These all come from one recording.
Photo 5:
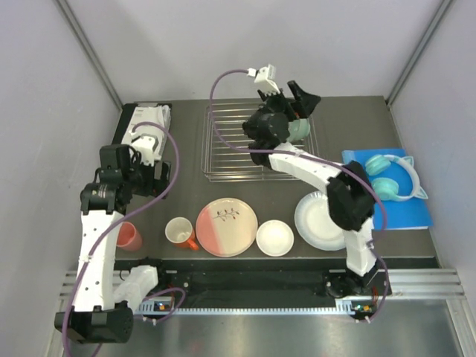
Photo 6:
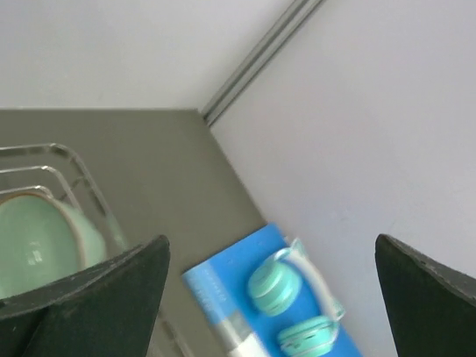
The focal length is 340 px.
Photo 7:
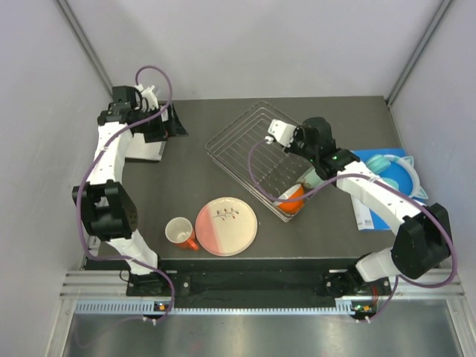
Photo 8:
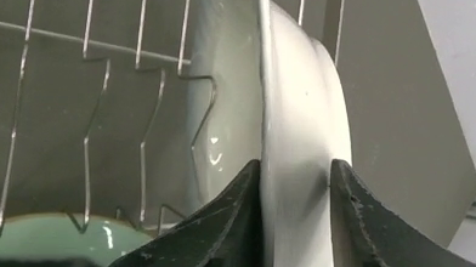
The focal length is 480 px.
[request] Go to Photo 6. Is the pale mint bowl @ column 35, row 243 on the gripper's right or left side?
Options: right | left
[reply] left
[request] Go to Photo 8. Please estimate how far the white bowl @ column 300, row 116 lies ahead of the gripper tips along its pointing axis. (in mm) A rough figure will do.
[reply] 7 millimeters
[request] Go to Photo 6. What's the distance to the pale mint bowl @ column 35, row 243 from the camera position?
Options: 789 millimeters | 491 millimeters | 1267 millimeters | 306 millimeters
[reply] 306 millimeters
